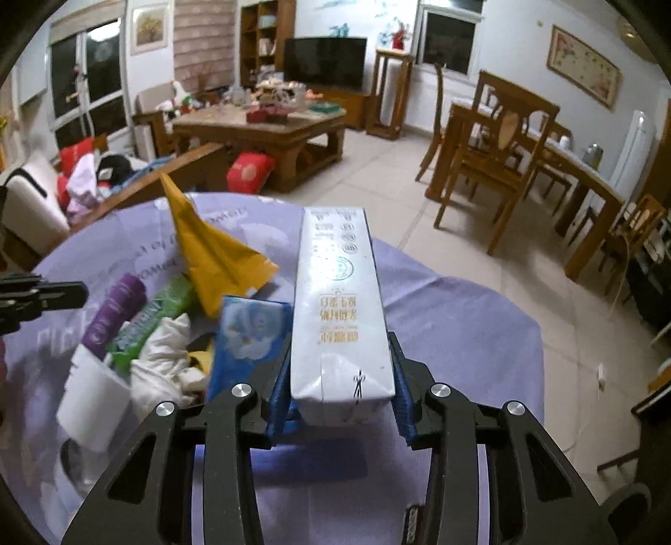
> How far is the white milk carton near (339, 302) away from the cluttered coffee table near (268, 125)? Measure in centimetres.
It's about 160.9 cm.
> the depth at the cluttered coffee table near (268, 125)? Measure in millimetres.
It's 1345 mm away.
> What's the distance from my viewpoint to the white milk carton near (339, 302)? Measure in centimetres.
I'd estimate 12.3 cm.
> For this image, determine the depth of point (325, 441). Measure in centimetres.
Approximately 12.8 cm.
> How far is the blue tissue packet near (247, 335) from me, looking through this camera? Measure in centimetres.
Estimated at 13.0 cm.
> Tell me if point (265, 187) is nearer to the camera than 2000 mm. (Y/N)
Y
